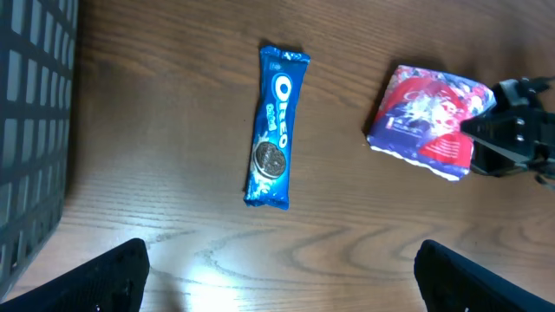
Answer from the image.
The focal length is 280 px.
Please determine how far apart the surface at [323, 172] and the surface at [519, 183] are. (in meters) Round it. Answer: 0.43 meters
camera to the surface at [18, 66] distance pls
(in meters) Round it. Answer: 0.15 meters
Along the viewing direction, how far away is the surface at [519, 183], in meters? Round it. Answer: 0.54 meters
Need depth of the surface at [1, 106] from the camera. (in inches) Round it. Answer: 5 inches
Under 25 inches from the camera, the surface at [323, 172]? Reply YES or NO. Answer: YES
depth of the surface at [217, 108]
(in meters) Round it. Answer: 0.35 meters
